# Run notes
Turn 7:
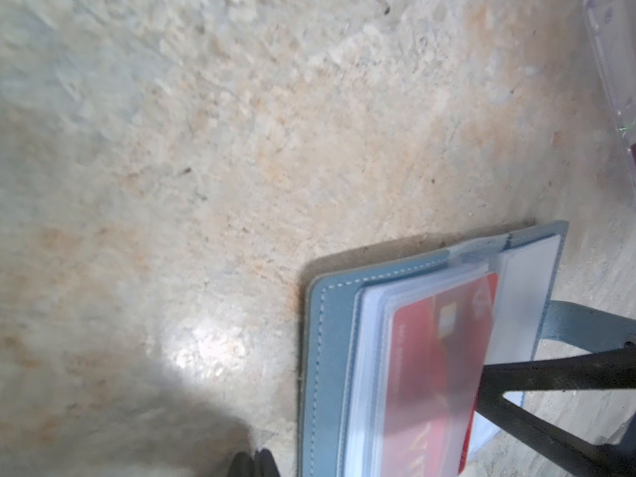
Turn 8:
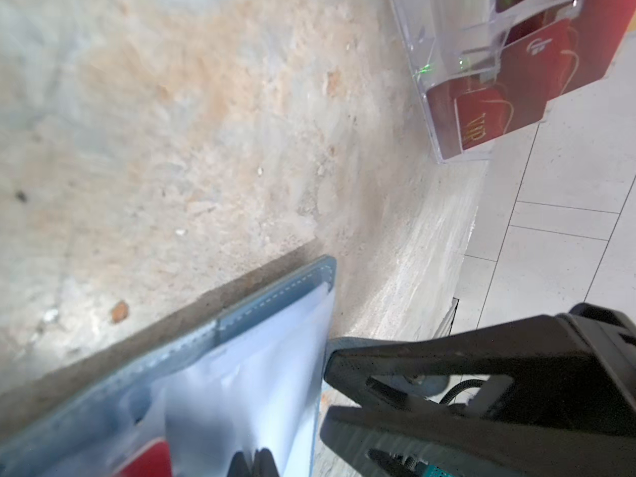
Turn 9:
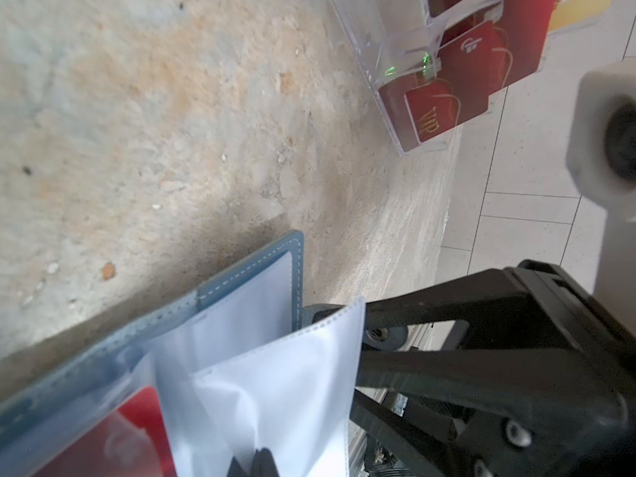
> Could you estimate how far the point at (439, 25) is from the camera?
190 mm from the camera.
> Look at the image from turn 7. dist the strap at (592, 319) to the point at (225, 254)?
roughly 194 mm
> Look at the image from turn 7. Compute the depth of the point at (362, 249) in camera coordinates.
That's 107 mm.
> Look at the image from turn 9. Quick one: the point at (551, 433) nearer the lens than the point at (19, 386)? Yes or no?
No.
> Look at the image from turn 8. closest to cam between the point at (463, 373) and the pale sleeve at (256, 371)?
The pale sleeve at (256, 371) is closer.
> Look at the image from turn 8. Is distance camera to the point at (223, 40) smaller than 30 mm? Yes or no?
No.
